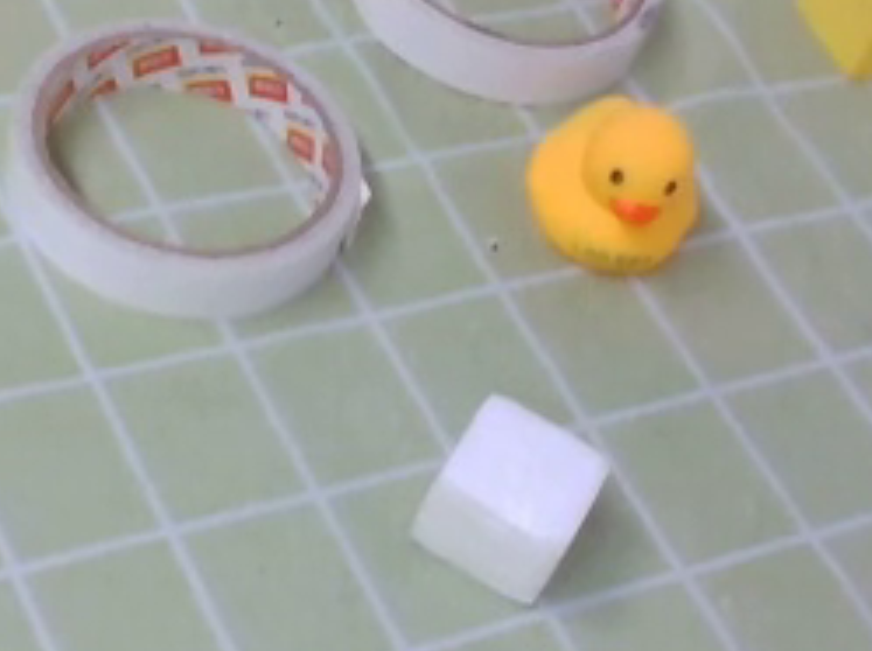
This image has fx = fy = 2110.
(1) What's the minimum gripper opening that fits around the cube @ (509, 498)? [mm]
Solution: Approx. 33 mm.
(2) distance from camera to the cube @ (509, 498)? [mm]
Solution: Approx. 495 mm.
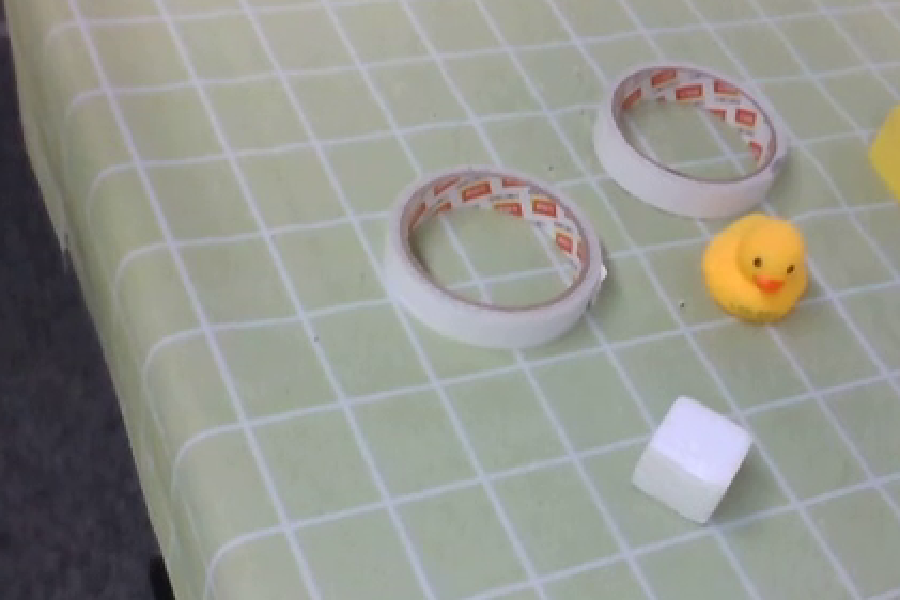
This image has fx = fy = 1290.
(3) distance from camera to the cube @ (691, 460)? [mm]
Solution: Approx. 493 mm.
